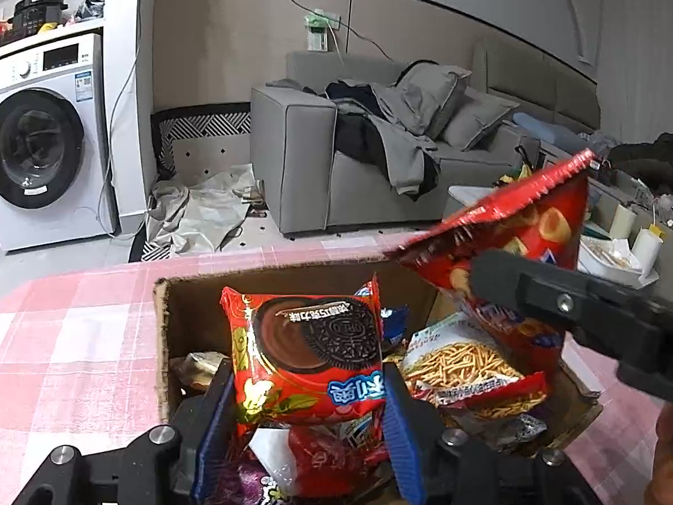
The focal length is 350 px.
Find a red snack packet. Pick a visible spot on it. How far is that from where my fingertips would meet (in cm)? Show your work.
Where the fingertips would meet: pixel (311, 365), depth: about 13.1 cm
Red snack packet: pixel (307, 354), depth: about 11.1 cm
Forward = object depth - fingertip depth = 11.1 - 13.1 = -2.0 cm
Right of the fingertips: about -0.1 cm
Down from the fingertips: about -0.9 cm
Total distance = sqrt(forward^2 + right^2 + down^2) = sqrt((-2.0)^2 + (-0.1)^2 + (-0.9)^2) = 2.2 cm
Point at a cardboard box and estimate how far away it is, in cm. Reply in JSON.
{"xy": [191, 320], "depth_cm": 24.5}
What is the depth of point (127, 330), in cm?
35.5
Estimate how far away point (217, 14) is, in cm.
183.6
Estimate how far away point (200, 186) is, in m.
2.08
